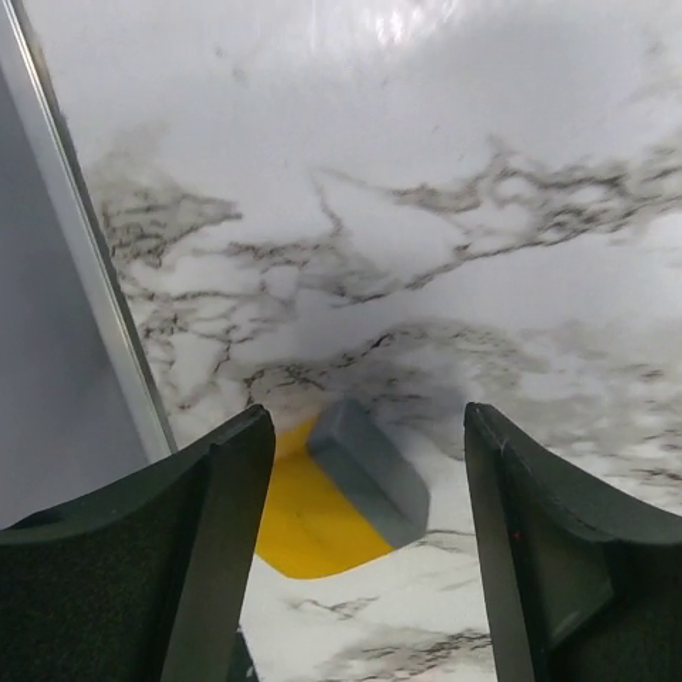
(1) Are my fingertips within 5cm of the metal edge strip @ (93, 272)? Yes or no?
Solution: no
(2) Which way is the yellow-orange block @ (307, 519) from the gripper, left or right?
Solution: left
